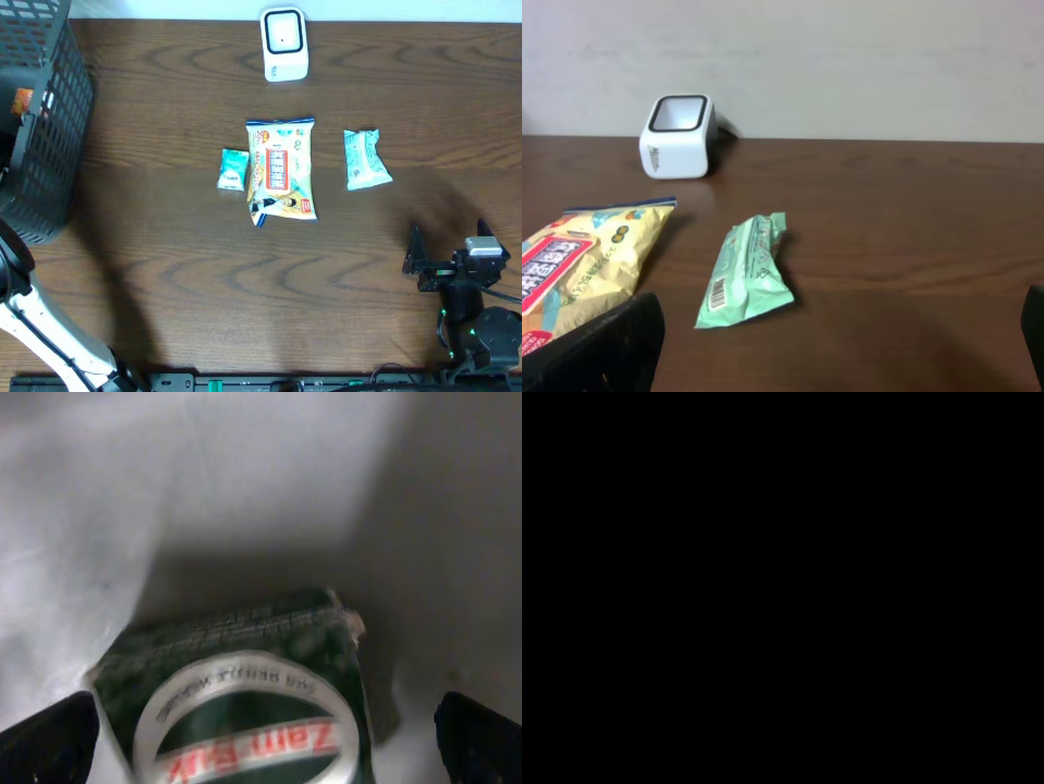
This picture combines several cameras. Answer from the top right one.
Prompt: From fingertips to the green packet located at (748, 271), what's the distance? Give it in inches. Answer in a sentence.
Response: The gap from the gripper tips to the green packet located at (748, 271) is around 8.1 inches.

